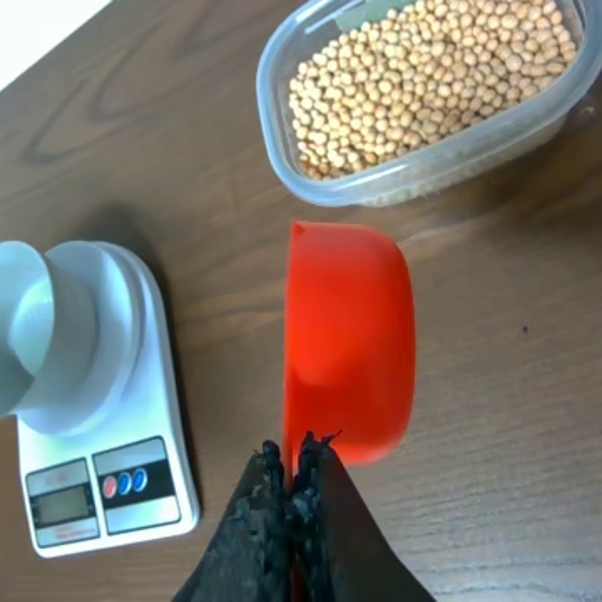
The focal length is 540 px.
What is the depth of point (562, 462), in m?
0.253
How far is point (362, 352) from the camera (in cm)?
11.1
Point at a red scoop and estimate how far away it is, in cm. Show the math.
Pixel: (350, 336)
Edges: (347, 460), (353, 226)
Apparent span = sqrt((353 - 347)^2 + (460 - 226)^2) = 234 px
Actual span ≈ 5.3 cm
Distance = focal length * actual span / apparent span = 540 * 5.3 / 234 = 12.2 cm
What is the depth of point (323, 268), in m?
0.118
